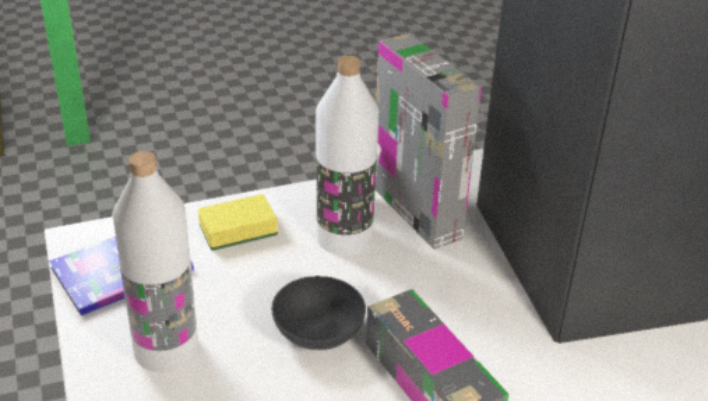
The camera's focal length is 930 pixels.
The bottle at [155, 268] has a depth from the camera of 112cm.
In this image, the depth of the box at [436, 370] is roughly 115cm.
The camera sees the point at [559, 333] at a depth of 128cm.
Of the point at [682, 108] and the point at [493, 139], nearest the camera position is the point at [682, 108].
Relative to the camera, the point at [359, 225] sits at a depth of 139cm.
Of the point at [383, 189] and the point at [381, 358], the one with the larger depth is the point at [383, 189].
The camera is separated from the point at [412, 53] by 137cm.
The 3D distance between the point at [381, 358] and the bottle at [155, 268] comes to 33cm.
